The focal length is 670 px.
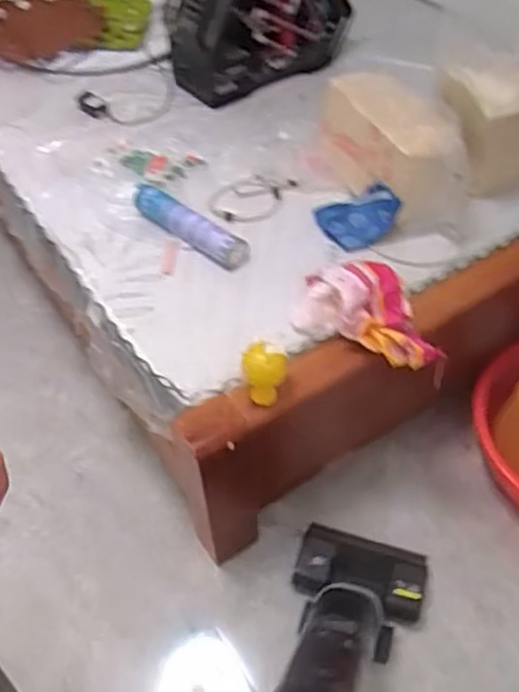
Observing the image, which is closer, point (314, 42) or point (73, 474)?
point (73, 474)

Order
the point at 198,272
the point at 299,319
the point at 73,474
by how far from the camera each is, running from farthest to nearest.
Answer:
the point at 73,474 > the point at 198,272 > the point at 299,319

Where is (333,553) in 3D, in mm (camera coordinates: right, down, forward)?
(161, 454, 1439)

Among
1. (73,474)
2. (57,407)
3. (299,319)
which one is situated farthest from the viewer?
(57,407)

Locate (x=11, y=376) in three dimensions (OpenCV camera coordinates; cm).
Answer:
(-71.8, 8.9, 193.3)

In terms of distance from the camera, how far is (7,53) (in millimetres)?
2121

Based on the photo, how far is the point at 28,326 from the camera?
203.7 centimetres

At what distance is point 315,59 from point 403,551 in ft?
4.608

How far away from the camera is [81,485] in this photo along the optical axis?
1651mm

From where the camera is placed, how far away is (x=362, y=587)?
4.477ft

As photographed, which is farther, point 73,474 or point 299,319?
point 73,474

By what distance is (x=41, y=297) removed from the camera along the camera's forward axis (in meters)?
2.064

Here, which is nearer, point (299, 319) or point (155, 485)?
point (299, 319)

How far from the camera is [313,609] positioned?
1353 mm

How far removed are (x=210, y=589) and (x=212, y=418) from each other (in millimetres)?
528

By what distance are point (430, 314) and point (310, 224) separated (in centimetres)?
35.7

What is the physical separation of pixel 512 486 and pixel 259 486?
23.61 inches

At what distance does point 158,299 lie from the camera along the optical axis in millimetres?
1430

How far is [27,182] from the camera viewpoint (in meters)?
1.705

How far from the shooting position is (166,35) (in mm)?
1947

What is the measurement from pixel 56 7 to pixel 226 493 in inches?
69.16

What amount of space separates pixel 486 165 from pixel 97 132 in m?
1.002

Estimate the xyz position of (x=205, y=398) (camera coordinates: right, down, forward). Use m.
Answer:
(-0.101, 0.098, 1.239)
